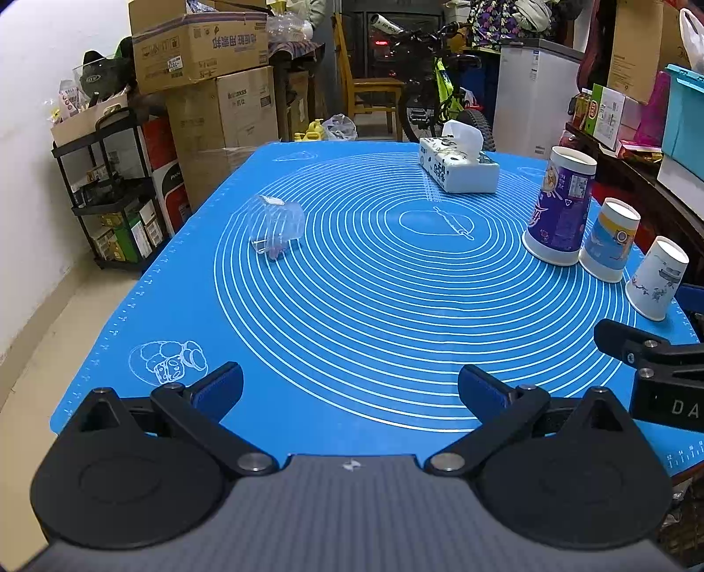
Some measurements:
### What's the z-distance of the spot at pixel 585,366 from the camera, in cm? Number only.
22.7

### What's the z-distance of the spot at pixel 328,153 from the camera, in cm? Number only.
60.1

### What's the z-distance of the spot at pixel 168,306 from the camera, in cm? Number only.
29.2

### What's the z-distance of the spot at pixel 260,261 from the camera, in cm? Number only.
34.4

